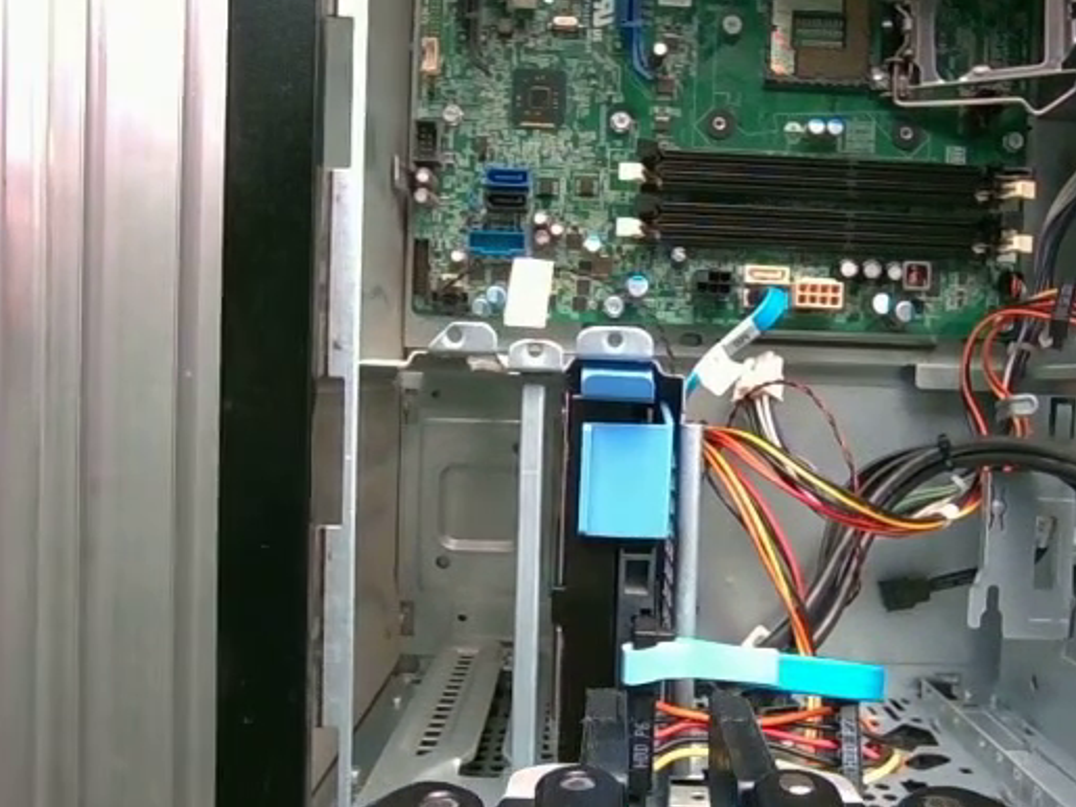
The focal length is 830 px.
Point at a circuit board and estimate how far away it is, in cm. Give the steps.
Location: (744, 53)
Edges: (415, 92), (1025, 119)
Apparent size = sqrt((1025 - 415)^2 + (119 - 92)^2) = 611 px
True size: about 24.0 cm
Depth = focal length * true size / apparent size = 830 * 24.0 / 611 = 32.6 cm
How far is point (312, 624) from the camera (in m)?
0.17
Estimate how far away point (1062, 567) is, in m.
0.29
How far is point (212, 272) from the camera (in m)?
0.34
